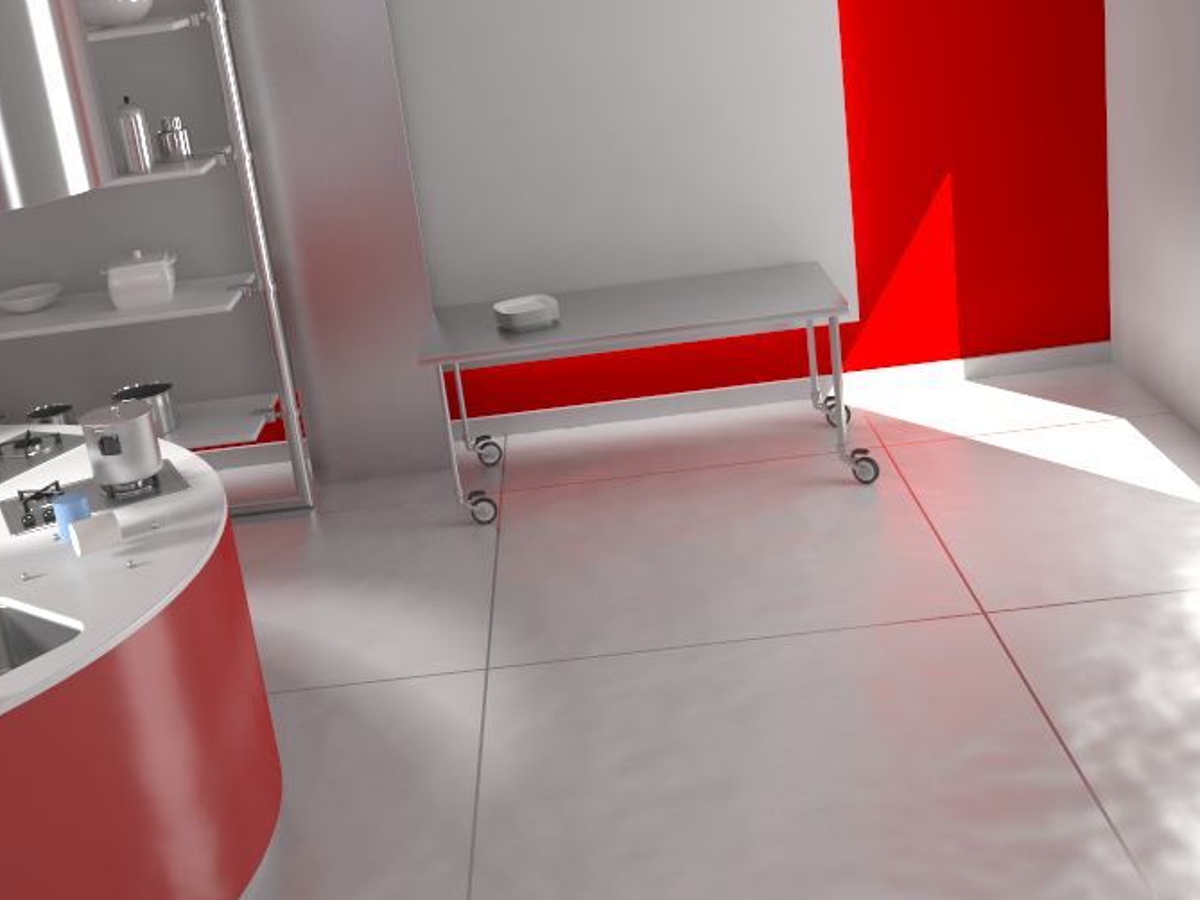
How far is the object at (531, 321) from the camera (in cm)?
599.2
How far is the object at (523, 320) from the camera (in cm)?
598.8
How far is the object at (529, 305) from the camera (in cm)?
597.6
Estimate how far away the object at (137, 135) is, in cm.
578.2
